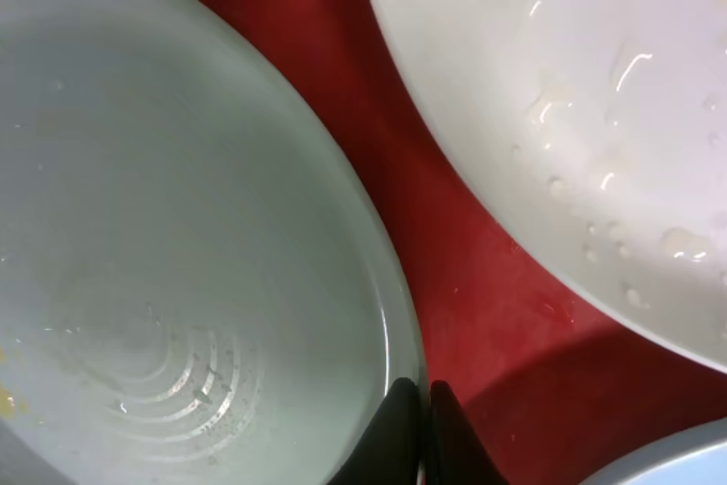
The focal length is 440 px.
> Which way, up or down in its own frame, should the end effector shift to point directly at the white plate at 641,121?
Shift up.
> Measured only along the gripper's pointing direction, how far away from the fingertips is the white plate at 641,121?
13 millimetres ahead.
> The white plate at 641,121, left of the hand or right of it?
Looks like right.
